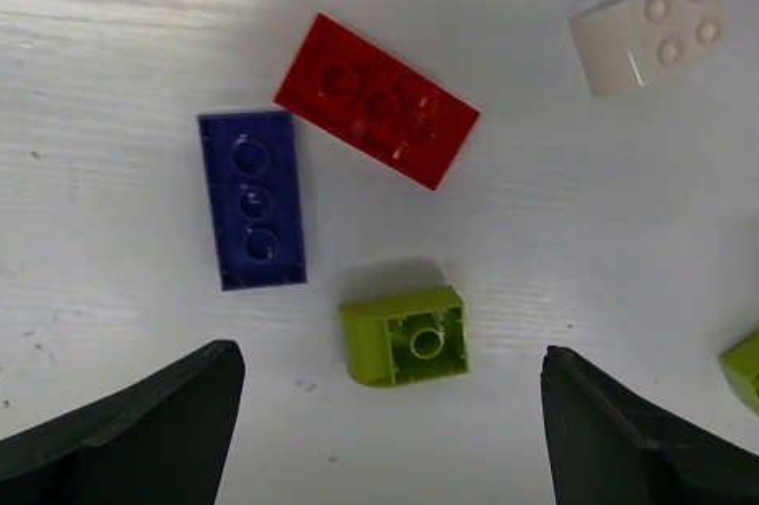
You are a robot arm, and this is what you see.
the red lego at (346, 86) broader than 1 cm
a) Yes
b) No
a)
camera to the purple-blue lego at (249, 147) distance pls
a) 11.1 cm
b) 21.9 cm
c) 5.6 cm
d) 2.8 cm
b)
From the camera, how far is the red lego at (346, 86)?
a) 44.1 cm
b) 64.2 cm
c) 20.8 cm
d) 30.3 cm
c)
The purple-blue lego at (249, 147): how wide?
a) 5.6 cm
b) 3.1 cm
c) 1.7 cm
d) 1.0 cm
b)
